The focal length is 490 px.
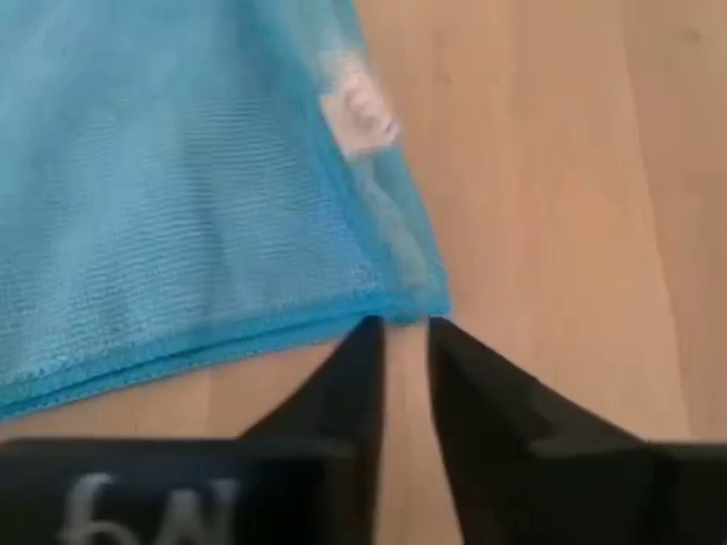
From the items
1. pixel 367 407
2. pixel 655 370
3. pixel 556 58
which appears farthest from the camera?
pixel 556 58

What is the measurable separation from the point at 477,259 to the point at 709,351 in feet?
0.26

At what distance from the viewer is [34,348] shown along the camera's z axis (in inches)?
5.08

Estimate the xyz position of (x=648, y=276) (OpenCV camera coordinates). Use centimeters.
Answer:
(9.4, 0.1, 16.1)

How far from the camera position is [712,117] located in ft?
0.61

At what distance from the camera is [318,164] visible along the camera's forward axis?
15.9cm

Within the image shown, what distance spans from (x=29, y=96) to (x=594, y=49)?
7.95 inches

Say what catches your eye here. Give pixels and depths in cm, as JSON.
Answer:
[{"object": "white tag", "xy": [365, 114], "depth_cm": 16.6}]

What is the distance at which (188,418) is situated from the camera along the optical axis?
130 mm

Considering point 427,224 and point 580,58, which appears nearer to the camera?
point 427,224

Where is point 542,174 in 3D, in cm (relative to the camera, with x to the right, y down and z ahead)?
(6.2, -3.4, 16.9)

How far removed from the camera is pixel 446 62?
18.0 centimetres

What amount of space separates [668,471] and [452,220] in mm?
126

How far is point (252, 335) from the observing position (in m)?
0.14

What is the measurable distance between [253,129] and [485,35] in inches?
3.80

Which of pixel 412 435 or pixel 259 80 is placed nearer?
pixel 412 435

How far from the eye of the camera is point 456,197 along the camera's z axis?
16.2 cm

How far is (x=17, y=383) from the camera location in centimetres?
12.6
